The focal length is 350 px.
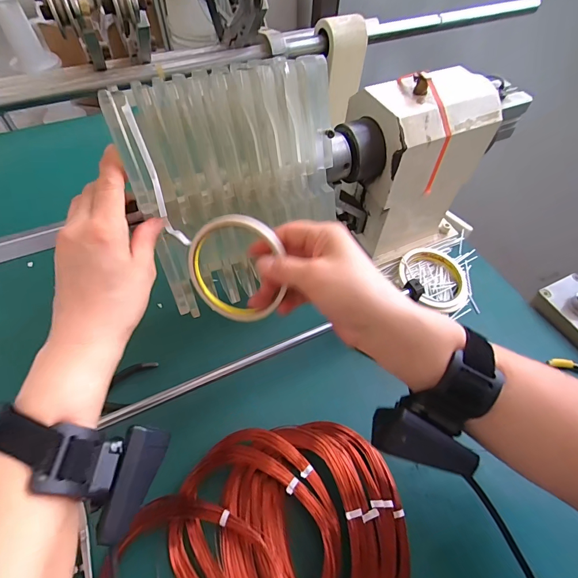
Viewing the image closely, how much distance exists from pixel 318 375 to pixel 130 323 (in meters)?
0.229

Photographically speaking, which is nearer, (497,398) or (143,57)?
(497,398)

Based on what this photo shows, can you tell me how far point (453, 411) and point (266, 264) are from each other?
0.163 m

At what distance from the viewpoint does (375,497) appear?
328 millimetres

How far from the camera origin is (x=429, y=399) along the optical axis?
239 millimetres

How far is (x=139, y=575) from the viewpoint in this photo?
0.982ft

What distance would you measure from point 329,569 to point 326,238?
0.873 ft

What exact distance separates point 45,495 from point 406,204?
0.516 meters

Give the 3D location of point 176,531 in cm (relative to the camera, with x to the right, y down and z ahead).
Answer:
(-10.0, 21.5, 31.5)

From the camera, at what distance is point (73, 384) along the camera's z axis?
21.4 cm

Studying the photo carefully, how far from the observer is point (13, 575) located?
0.170m

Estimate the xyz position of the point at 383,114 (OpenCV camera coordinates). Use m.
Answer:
(0.093, -0.172, 0.351)

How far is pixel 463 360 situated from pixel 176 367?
0.362 meters

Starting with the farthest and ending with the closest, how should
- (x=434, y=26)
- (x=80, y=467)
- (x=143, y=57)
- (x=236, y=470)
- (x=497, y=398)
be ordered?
(x=434, y=26) > (x=143, y=57) > (x=236, y=470) > (x=497, y=398) > (x=80, y=467)

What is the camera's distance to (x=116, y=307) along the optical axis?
0.779 ft

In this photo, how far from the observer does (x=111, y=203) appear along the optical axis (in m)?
0.240

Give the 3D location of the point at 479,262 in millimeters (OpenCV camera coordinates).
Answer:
(282, -39, 525)

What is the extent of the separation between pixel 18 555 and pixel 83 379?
0.088 metres

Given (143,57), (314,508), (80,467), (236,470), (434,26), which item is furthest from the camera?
(434,26)

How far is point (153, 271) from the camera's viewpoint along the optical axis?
0.266 metres

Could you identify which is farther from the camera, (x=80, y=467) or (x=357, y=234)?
(x=357, y=234)

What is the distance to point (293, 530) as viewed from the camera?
1.070 feet

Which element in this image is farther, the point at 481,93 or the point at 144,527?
the point at 481,93
